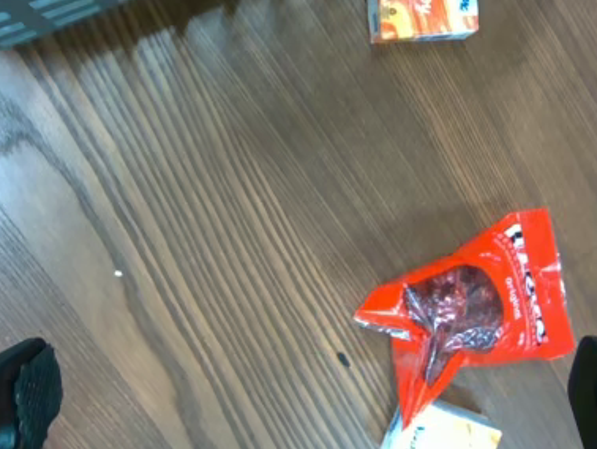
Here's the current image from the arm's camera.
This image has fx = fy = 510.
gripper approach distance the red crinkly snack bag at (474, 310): 0.20 m
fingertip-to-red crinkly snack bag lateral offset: right: 0.11 m
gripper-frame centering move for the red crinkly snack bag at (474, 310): right: 0.11 m, then down: 0.15 m
